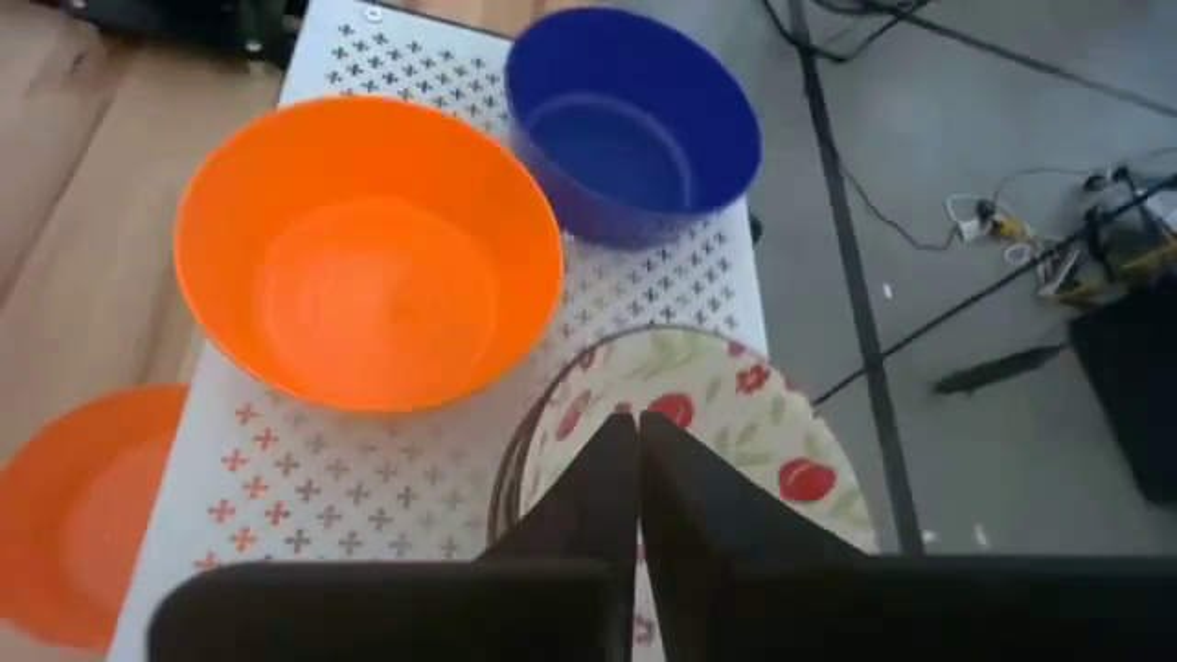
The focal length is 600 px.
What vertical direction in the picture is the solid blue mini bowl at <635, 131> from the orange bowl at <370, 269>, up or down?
Up

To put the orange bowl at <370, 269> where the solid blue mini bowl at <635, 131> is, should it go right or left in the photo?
Right

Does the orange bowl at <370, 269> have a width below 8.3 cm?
No

